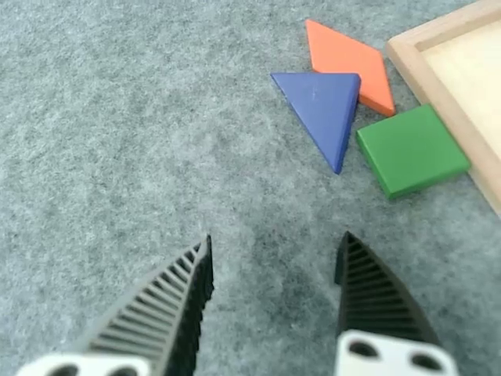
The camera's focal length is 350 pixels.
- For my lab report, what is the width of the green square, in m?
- Approximately 0.037 m.
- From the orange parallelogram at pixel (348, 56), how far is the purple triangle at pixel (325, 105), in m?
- Approximately 0.034 m.
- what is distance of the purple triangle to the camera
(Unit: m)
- Approximately 0.173 m.
